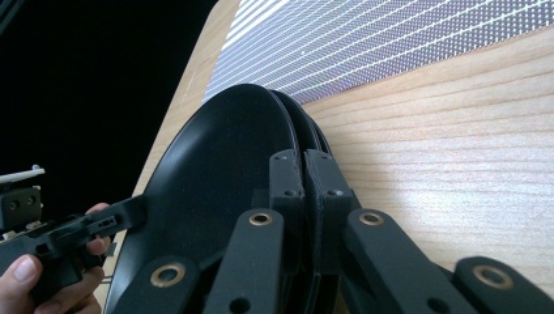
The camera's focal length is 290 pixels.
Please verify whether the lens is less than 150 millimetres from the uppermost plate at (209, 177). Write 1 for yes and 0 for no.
0
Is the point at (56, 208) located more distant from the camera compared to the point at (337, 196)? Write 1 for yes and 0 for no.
1
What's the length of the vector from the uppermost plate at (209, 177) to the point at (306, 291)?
It's about 162 millimetres.
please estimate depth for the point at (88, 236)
Roughly 230 millimetres.
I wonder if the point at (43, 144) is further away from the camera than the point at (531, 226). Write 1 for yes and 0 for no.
1
